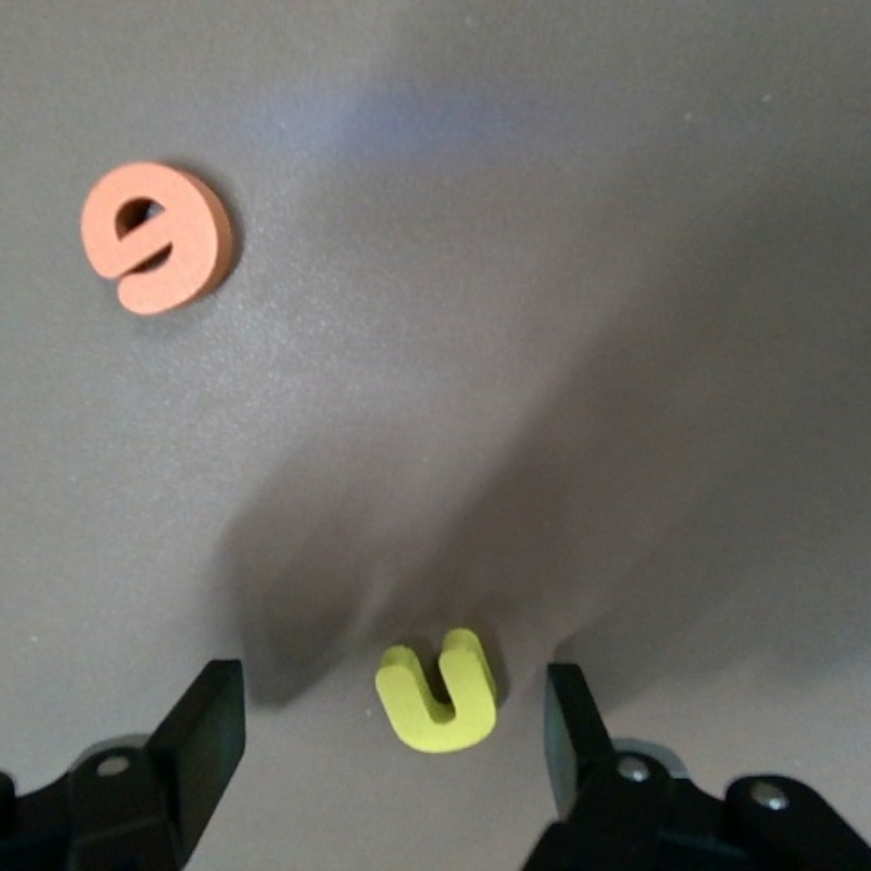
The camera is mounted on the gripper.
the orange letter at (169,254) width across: 1.0 inches
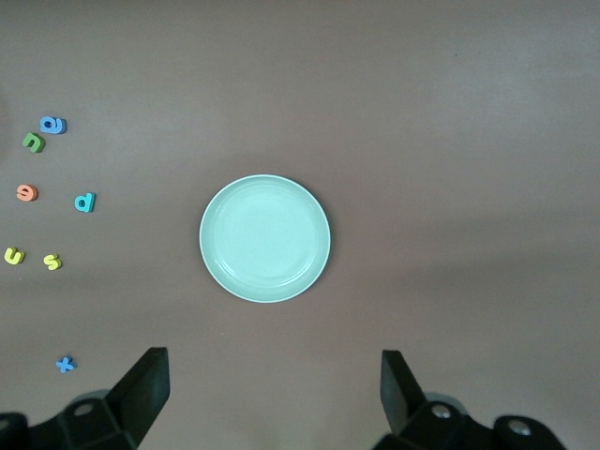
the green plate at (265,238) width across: 7.8 inches
